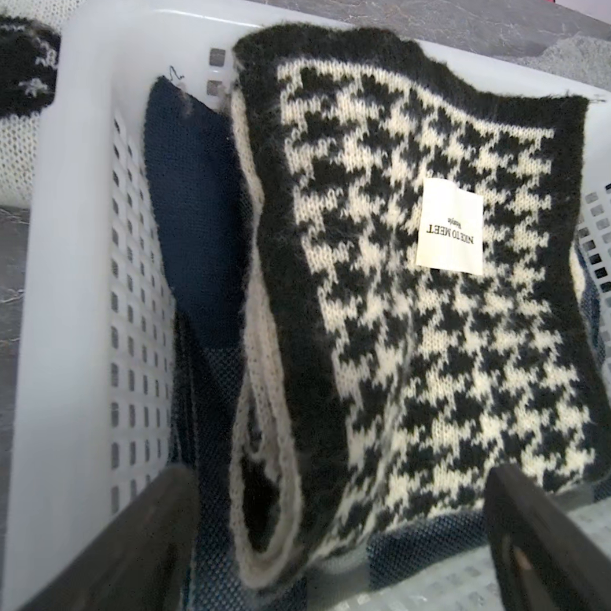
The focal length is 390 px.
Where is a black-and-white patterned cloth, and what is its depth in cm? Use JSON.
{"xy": [419, 376], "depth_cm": 19.1}
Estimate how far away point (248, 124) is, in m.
0.158
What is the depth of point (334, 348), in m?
0.136
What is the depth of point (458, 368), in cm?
19.9
